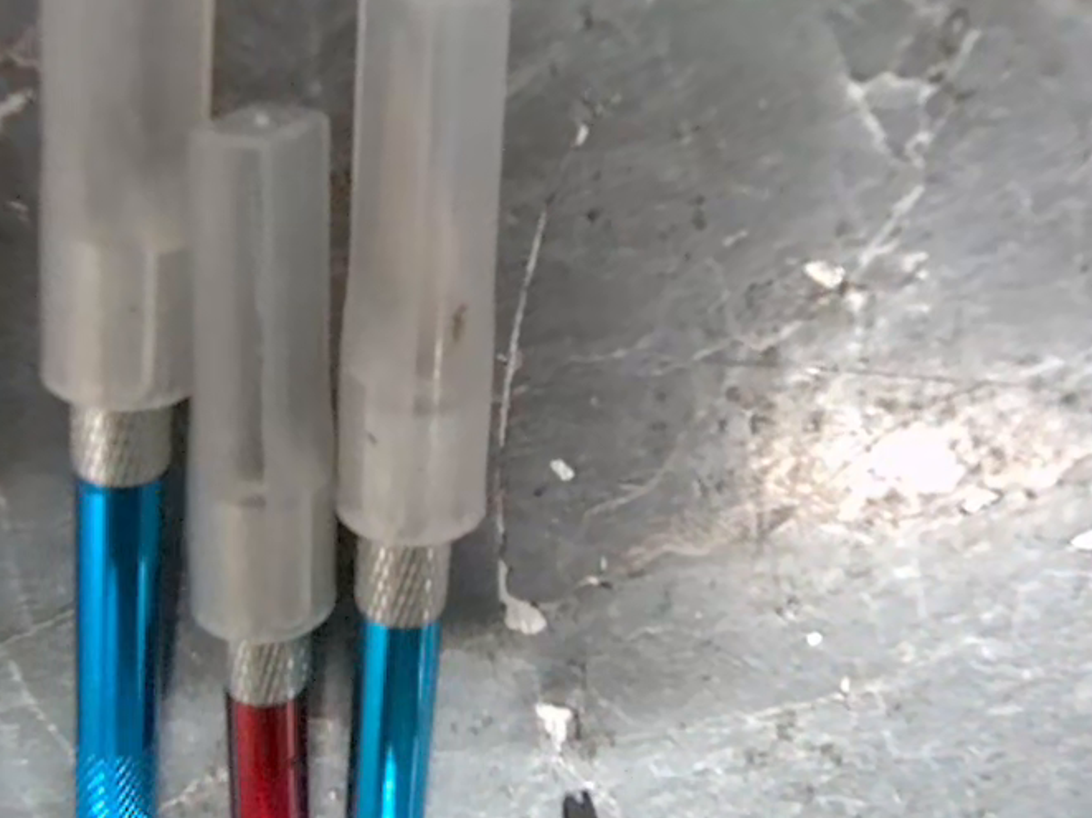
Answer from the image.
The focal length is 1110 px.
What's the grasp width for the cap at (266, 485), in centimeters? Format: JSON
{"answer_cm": 1.1}
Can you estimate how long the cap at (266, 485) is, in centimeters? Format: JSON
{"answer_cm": 4.3}
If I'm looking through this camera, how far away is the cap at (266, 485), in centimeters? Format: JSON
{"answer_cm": 9.4}
